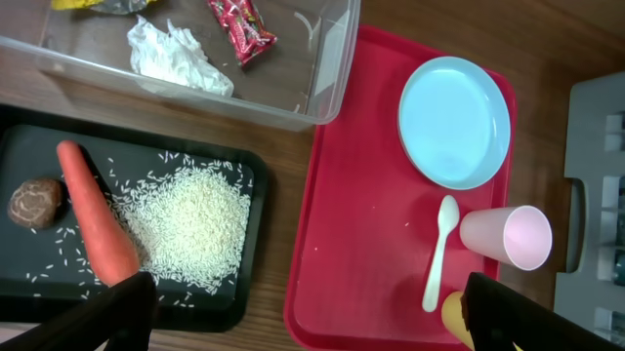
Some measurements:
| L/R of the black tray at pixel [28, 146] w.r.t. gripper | Left. |
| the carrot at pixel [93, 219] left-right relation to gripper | Left. |
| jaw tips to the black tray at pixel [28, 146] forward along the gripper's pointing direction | 8.6 inches. |
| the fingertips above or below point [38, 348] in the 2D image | Above. |
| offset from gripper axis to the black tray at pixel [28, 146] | Left 11.1 inches, down 1.5 inches. |
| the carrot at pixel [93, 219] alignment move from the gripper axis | Left 8.1 inches, down 3.7 inches. |
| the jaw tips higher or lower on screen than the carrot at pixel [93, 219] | Lower. |
